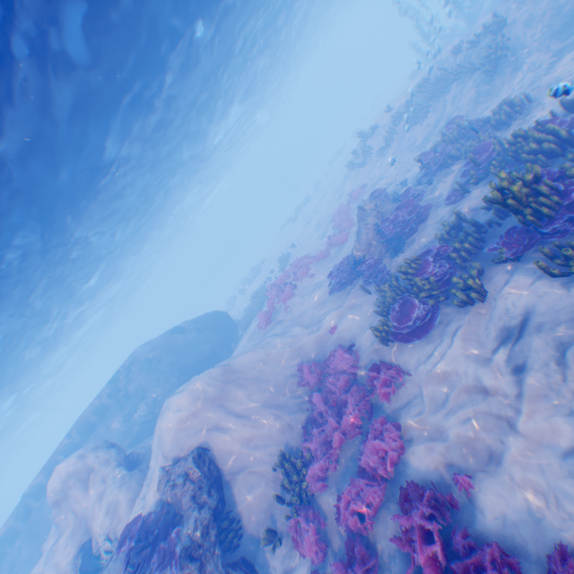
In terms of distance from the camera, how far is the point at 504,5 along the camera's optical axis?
47.7ft

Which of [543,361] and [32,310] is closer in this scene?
[543,361]

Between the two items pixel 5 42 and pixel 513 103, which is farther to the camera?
pixel 513 103

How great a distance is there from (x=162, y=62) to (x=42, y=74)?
6202mm

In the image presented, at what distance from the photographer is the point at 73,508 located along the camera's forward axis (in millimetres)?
12375

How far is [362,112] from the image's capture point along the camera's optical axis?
52500 mm

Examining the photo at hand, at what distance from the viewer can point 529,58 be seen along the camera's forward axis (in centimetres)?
1293

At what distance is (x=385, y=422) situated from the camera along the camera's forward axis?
7.32 meters

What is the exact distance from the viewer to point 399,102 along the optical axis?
69.9ft

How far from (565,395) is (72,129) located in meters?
15.8

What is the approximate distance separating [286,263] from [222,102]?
14290mm

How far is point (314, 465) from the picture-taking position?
8125mm

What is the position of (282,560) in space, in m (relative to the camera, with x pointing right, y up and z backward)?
(-0.13, -7.24, -7.61)

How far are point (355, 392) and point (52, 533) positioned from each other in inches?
659

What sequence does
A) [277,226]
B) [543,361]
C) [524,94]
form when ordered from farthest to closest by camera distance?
1. [277,226]
2. [524,94]
3. [543,361]

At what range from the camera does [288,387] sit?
11227 mm

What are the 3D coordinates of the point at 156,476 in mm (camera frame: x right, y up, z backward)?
(-4479, -6511, -9852)

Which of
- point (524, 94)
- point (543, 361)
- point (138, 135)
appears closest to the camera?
point (543, 361)

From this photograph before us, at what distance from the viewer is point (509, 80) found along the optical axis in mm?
13547

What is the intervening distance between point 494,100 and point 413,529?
57.3 feet

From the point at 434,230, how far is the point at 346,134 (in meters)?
48.0

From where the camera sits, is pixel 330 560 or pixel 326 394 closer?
pixel 330 560

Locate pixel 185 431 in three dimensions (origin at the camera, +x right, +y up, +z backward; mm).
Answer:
(-3550, -5051, -10008)
